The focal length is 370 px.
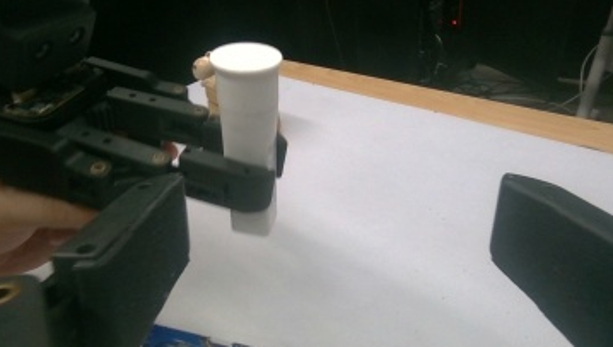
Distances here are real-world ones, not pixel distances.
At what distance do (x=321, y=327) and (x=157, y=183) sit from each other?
7.20 inches

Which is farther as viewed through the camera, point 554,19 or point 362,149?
point 554,19

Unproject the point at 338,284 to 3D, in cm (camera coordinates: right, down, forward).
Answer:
(2.2, 7.7, 26.0)

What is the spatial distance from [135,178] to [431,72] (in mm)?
1905

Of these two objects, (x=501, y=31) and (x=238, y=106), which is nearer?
(x=238, y=106)

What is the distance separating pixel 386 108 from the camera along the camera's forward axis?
0.472m

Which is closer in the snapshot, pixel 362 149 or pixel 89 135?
pixel 89 135

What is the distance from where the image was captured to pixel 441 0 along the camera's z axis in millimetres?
1849

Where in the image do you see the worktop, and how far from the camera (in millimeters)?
(381,245), 285 millimeters

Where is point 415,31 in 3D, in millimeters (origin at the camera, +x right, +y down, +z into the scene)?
(458, -595, 1552)

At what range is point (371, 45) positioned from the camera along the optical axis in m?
1.653

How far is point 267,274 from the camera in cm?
27.5

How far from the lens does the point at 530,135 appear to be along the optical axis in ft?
1.246

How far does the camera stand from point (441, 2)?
184.9 centimetres

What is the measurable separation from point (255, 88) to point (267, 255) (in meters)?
0.189

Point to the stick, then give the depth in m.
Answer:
[246, 125], 0.139 m

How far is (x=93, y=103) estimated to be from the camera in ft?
0.558

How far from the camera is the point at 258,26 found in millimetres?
1255

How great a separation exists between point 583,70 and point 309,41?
111.5 centimetres
